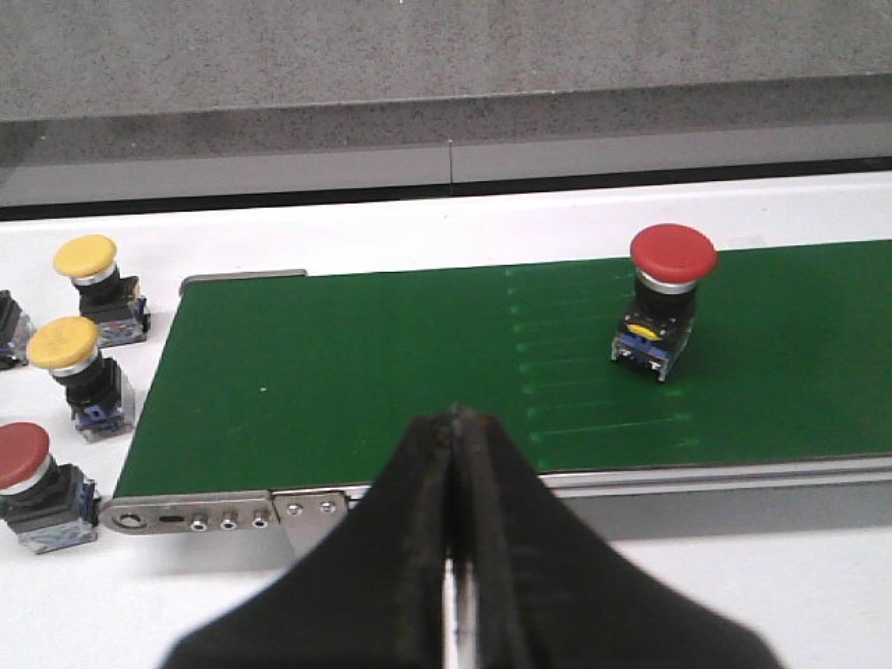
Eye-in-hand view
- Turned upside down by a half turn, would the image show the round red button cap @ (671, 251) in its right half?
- no
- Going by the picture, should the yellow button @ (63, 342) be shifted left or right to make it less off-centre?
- right
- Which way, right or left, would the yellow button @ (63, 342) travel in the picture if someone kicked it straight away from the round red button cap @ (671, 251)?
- left
